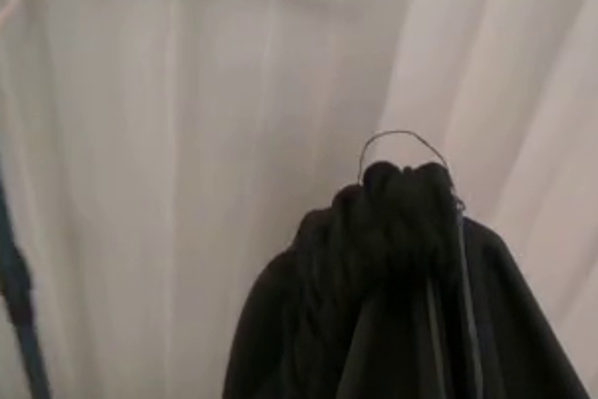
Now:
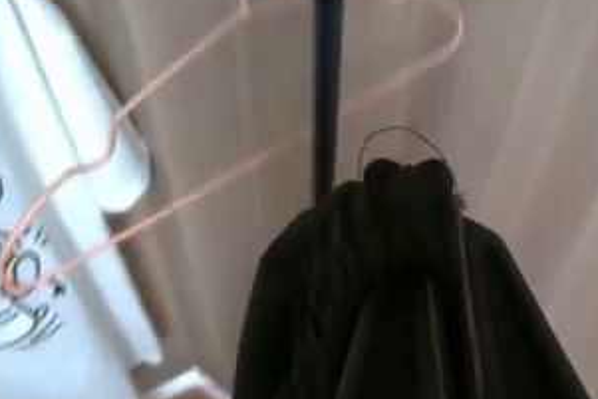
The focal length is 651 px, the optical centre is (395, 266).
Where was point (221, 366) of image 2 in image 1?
[9, 393]
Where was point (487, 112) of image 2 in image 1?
[237, 125]
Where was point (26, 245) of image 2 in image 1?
out of view
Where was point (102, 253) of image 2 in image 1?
out of view
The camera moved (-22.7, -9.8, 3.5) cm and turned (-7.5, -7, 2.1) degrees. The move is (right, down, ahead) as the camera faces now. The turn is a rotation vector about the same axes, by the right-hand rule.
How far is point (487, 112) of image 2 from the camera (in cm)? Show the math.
Same point in image 1: (237, 125)
Lens distortion: small
Corrected for the turn = (237, 125) rotated by (7.5, 7, -2.1) degrees = (308, 42)
Disparity in x = 308 − 487 = -179 px
Pixels from centre = 308 − 395 = -87 px
Depth = (focal length × move right − pixels from centre × move ahead) ÷ disparity = (651 × (-22.7) − (-87) × 3.5) ÷ (-179) = (-14777.7 − (-304.5)) ÷ (-179) = -14473.2 ÷ (-179) = 80.9 cm
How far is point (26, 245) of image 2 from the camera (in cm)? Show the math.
Same point in image 1: out of view, so can't triangulate
Depth by eye ≈ 72.0 cm
